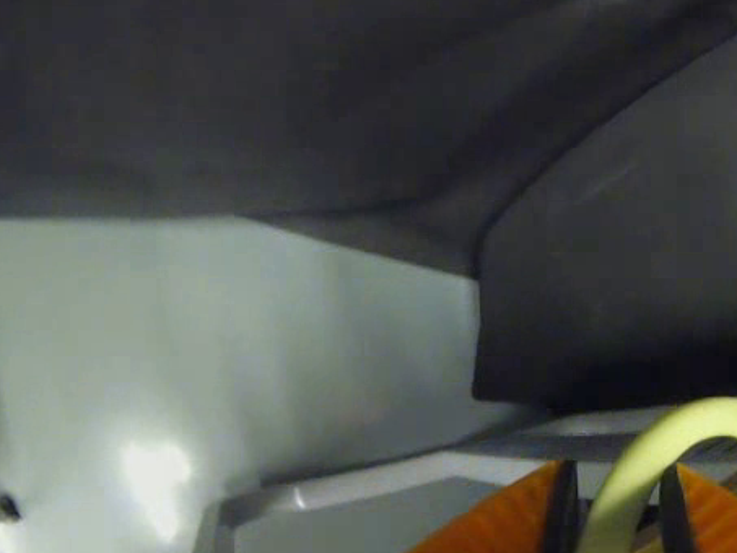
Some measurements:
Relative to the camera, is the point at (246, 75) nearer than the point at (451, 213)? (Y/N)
Y
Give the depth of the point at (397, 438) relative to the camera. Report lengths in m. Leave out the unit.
0.863
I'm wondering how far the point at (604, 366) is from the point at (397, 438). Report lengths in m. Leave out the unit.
0.378
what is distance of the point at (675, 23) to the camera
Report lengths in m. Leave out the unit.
0.374
